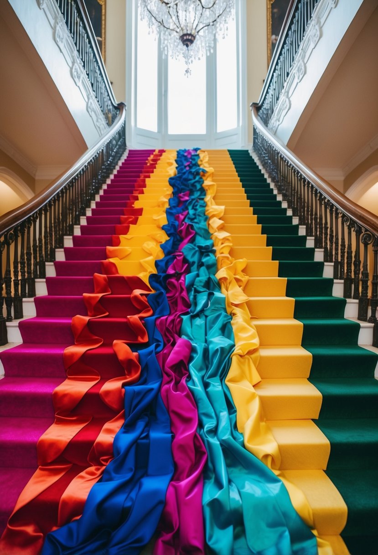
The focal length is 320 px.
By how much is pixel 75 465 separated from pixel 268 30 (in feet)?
35.0

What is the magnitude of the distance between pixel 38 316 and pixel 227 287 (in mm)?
1648

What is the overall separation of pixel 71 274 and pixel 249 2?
9777 mm

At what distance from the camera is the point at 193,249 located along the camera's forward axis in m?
3.20

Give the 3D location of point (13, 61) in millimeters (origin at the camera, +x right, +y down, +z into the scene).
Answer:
(-1975, -2430, 3572)

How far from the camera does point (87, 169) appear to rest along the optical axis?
4625 mm

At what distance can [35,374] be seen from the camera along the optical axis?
2.21 metres

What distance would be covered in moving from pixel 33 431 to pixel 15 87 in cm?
415

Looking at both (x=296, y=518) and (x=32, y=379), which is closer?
(x=296, y=518)

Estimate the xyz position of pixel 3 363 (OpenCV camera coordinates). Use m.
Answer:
(-1.31, 0.61, 2.23)

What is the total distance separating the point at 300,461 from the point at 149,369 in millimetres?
1003

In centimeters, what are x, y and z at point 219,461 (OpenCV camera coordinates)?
(15, 89, 154)

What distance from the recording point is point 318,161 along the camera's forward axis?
6.15 m

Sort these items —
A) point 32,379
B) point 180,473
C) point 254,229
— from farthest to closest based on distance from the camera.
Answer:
point 254,229 → point 32,379 → point 180,473

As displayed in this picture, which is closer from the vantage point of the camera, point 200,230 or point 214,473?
point 214,473

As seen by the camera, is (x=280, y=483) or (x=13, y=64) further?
(x=13, y=64)

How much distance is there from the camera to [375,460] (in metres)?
1.73

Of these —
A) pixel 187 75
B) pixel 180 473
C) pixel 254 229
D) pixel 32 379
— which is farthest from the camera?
pixel 187 75

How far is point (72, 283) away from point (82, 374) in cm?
105

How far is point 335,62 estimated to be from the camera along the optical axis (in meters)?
3.55

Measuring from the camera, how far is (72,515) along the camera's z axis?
4.72 feet

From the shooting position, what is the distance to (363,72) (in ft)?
12.0

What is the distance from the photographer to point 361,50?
3.34 meters
